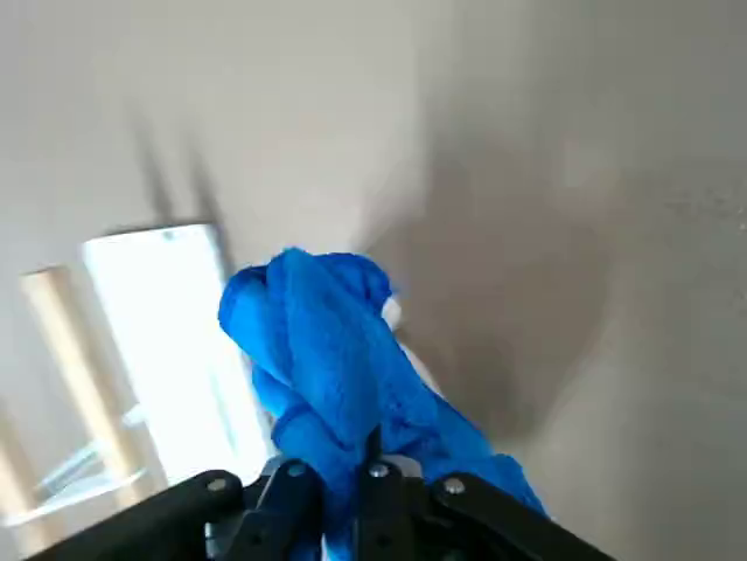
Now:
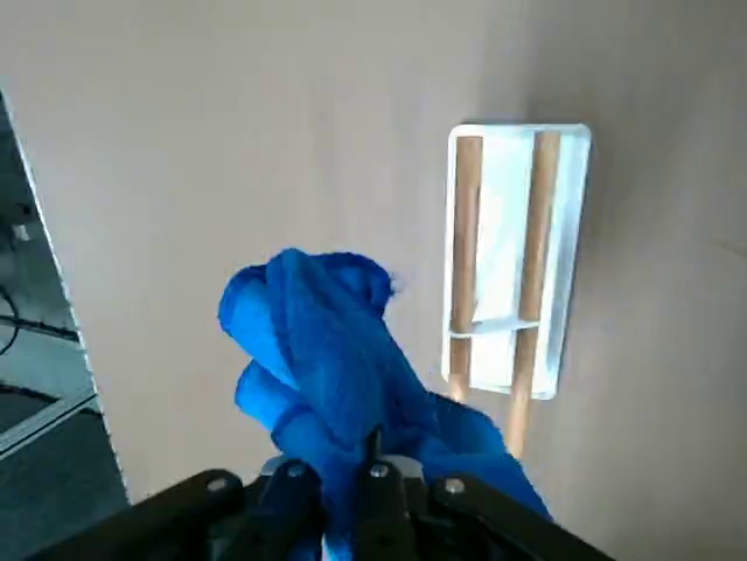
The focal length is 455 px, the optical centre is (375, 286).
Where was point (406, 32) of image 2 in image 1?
[27, 150]
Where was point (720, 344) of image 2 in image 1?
hidden
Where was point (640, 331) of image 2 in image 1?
hidden
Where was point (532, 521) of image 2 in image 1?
on the gripper
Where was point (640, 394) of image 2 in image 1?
hidden
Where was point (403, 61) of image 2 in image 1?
[35, 180]
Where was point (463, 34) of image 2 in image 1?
[77, 147]
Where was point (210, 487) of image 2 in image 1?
on the gripper
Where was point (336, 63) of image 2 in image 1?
out of view
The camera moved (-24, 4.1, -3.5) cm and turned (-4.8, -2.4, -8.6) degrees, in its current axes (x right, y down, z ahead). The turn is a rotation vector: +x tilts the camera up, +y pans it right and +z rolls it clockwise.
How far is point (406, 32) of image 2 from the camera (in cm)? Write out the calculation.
Same point in image 1: (27, 150)
Lens distortion: small
With the camera's turn undone = (27, 150) rotated by (4.8, 2.4, 8.6) degrees = (72, 62)
Parallax in x = 72 - 406 = -334 px
Pixels from centre = 72 - 375 = -303 px
Depth = (focal length * move right - pixels from centre * move ahead) / parallax = (455 * (-24) - (-303) * (-3.5)) / (-334) = (-10920 - 1060.5) / (-334) = -11980.5 / (-334) = 35.9 cm
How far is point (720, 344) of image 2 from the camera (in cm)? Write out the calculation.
Same point in image 1: hidden, so can't triangulate
Depth ~ 35.3 cm
